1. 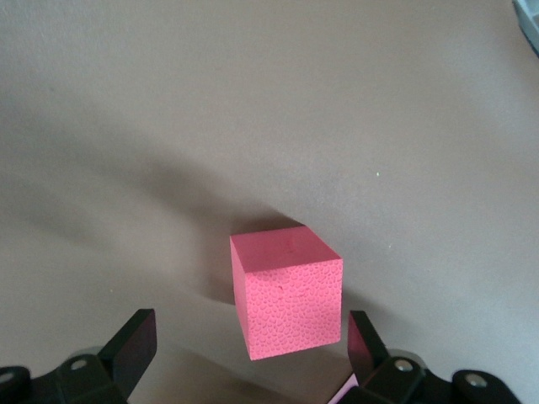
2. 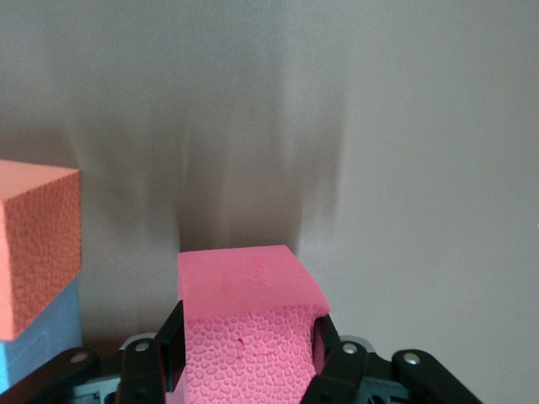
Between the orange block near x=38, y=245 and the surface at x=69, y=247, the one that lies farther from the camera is the surface at x=69, y=247.
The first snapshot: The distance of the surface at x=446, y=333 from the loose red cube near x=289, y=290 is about twenty-three centimetres.
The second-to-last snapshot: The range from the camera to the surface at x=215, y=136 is twenty-two centimetres.
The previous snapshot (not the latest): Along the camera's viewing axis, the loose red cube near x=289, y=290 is nineteen centimetres out.
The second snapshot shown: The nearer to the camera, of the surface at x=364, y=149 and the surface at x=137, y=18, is the surface at x=137, y=18.
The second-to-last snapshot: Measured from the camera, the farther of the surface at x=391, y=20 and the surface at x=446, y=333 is the surface at x=446, y=333.
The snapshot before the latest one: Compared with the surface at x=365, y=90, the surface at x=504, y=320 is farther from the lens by eleven centimetres.
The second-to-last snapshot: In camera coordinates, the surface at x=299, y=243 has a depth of twenty-two centimetres.
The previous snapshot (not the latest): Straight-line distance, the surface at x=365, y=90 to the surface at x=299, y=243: twelve centimetres.
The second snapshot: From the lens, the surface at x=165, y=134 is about seventeen centimetres away.
